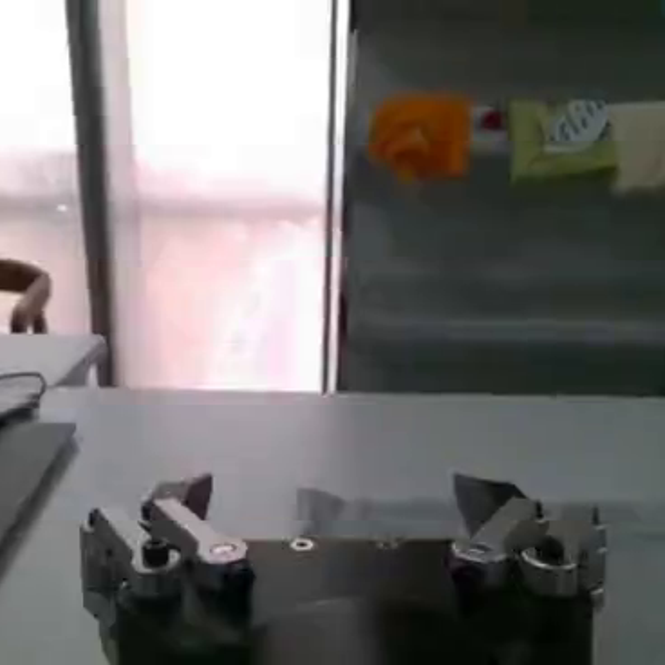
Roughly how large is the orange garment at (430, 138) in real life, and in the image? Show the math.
Real span: about 18.6 cm
Opposite edges: (369, 138), (470, 138)
Span in pixels = 470 - 369 = 101 px
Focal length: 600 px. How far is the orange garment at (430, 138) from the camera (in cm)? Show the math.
Distance from the camera = focal length * real span / span in pixels = 600 * 18.6 / 101 = 110.5 cm
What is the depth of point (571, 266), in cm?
153.1
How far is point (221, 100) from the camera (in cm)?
165.5
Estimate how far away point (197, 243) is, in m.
1.771
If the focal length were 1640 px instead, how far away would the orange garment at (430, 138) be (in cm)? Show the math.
Distance from the camera = focal length * real span / span in pixels = 1640 * 18.6 / 101 = 302.0 cm
